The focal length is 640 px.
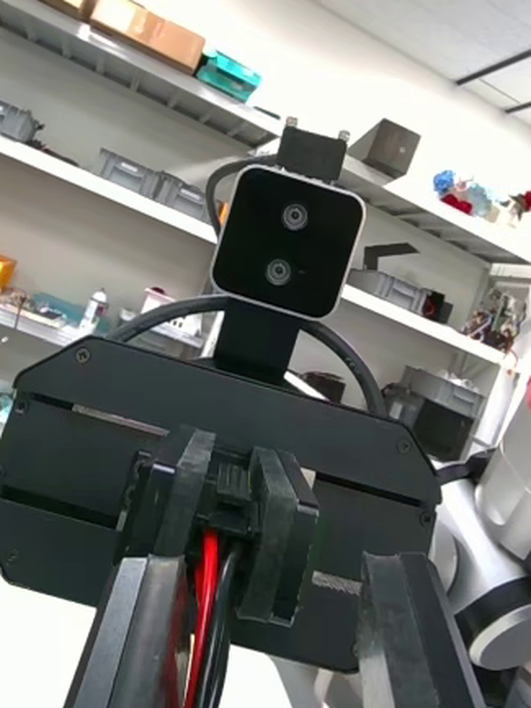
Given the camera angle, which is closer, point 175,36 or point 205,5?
point 175,36

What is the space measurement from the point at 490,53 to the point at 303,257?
3268mm

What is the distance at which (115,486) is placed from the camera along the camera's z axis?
0.177 m

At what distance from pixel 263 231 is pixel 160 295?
238.5 centimetres

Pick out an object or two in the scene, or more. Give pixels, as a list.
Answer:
- red wire (201, 615)

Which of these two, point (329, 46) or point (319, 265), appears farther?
point (329, 46)

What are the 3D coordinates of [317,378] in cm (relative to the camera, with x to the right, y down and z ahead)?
(24.8, 10.9, 306.0)

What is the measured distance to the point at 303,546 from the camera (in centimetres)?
11.7

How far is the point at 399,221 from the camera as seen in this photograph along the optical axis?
3.124 meters

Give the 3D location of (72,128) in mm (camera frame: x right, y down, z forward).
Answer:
(-821, -962, 2669)

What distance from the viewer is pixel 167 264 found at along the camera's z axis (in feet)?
9.042

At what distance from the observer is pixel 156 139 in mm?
2777

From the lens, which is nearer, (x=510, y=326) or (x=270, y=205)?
(x=270, y=205)

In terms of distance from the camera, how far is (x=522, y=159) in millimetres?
3401

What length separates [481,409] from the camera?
285.4 centimetres

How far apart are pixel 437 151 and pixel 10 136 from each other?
82.73 inches

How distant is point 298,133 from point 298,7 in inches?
125.40

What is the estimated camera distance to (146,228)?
270.0 cm
